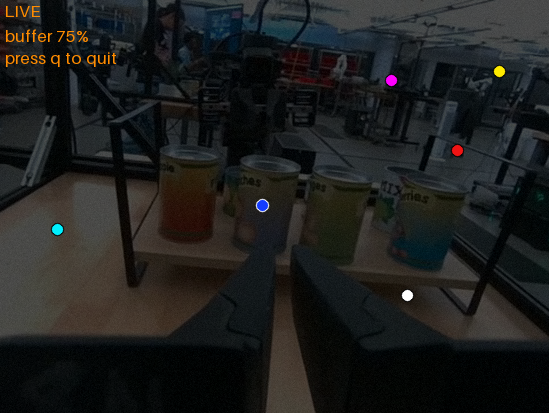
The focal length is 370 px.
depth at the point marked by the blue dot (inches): 16
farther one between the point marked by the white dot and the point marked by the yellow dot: point marked by the yellow dot
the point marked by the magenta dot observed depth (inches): 166
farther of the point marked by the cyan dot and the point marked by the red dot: point marked by the red dot
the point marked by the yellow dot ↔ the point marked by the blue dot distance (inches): 177
